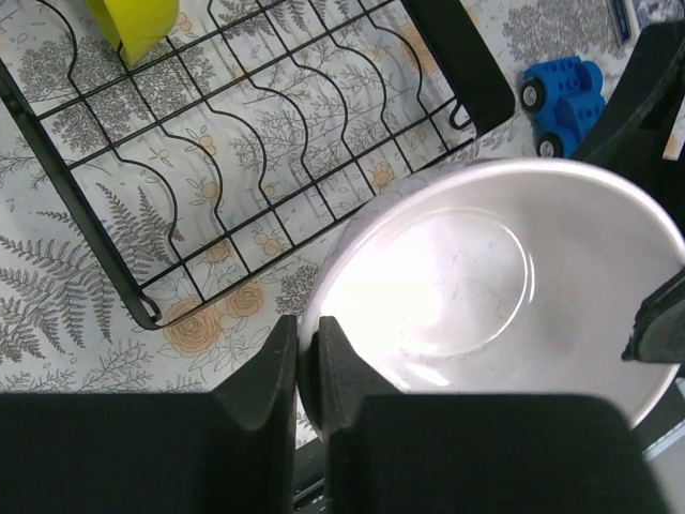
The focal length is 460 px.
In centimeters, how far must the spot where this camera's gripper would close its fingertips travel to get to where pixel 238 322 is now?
19.3

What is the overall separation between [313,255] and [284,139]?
9.1 cm

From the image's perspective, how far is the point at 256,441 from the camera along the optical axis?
4.4 cm

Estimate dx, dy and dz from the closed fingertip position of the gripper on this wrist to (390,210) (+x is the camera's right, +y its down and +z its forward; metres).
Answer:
(0.022, -0.032, -0.029)

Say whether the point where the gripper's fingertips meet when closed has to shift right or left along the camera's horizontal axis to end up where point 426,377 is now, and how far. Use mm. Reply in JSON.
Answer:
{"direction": "right", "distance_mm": 41}

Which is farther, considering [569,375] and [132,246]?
[132,246]

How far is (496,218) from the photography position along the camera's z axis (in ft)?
0.520

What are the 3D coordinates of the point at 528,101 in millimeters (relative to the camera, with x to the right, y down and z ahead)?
(157, -132, 398)

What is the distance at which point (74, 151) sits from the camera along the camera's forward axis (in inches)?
12.27

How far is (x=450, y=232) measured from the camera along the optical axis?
16.0cm

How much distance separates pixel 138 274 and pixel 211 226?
0.061 meters

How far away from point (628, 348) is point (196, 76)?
1.062 feet

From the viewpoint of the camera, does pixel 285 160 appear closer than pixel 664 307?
No

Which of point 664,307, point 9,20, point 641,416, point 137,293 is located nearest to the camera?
point 664,307

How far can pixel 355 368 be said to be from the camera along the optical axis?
0.318 feet

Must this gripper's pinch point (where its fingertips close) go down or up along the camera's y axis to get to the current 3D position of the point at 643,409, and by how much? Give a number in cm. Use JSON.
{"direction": "down", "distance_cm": 2.5}

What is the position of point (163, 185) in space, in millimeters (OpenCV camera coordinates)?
(-129, -51, 324)

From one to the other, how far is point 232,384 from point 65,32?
34.4 centimetres

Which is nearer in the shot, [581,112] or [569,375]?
[569,375]

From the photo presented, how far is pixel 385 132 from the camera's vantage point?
0.371 metres

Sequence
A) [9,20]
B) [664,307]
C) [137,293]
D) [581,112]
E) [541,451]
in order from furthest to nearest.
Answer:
[581,112] > [9,20] > [137,293] > [664,307] > [541,451]

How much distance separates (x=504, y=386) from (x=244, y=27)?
1.041 feet

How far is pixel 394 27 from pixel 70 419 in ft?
1.338

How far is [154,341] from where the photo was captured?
313 millimetres

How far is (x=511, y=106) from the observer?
32.3cm

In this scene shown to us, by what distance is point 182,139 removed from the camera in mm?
306

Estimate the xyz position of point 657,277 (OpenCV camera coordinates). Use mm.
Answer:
(90, 6, 135)
